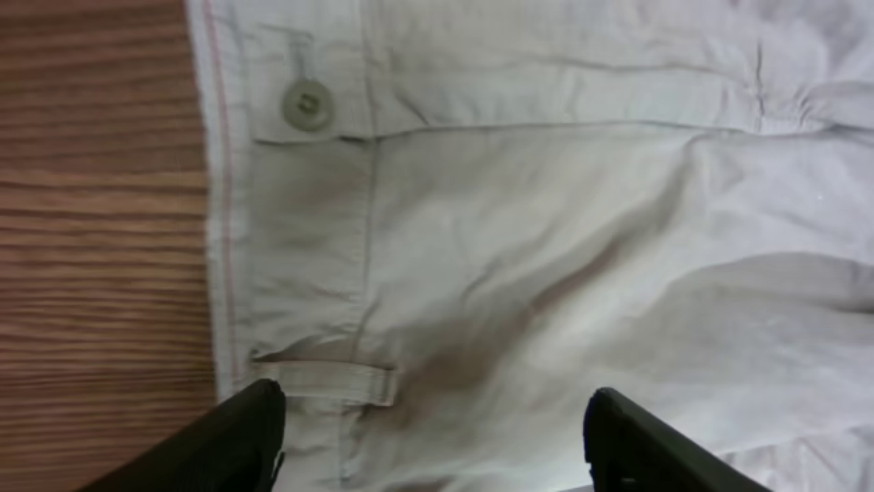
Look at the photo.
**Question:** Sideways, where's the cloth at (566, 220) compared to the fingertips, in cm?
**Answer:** 4.9 centimetres to the right

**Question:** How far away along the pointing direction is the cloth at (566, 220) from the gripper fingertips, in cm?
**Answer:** 8.7 centimetres

